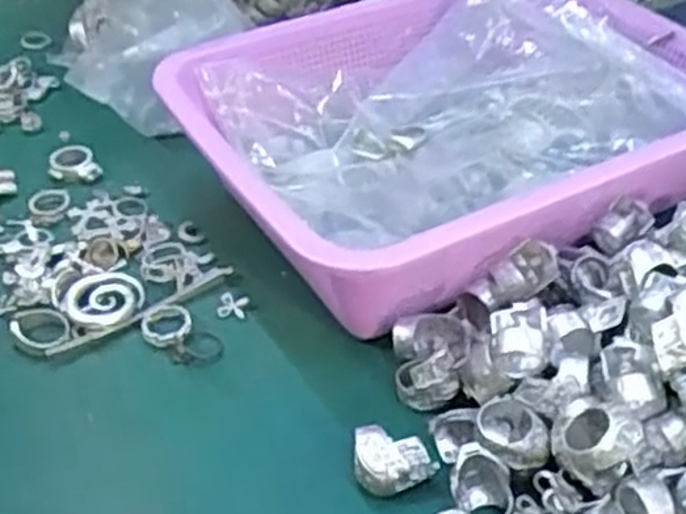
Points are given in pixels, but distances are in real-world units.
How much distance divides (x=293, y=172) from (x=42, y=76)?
249 mm

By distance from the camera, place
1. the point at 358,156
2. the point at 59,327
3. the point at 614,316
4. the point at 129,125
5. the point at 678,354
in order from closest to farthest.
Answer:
the point at 678,354
the point at 614,316
the point at 59,327
the point at 358,156
the point at 129,125

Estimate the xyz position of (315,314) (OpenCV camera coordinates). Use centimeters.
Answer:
(-1.4, 3.0, 46.6)

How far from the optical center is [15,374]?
430mm

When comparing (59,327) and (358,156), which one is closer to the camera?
(59,327)

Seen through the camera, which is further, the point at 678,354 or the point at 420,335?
the point at 420,335

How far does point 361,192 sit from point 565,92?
13.7 centimetres

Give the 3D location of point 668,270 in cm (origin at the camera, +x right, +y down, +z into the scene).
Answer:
(14.3, 0.6, 38.3)

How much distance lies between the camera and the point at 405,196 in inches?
18.71

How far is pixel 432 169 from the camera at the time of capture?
0.485 metres

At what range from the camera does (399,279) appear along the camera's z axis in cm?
38.9

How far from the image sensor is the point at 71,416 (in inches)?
16.09

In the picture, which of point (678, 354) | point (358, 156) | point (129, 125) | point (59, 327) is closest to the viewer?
point (678, 354)

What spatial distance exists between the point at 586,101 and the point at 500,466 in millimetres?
249

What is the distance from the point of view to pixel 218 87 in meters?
0.513

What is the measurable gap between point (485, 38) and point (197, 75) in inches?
7.08

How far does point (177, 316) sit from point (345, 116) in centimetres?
16.8

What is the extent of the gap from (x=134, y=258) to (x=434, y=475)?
0.687 ft

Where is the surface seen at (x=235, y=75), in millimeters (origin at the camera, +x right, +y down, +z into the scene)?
(-61, -104, 511)

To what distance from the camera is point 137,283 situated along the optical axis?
468 millimetres

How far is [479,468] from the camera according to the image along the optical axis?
0.363 meters

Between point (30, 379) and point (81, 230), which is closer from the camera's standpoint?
point (30, 379)

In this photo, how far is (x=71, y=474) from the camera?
0.391 m
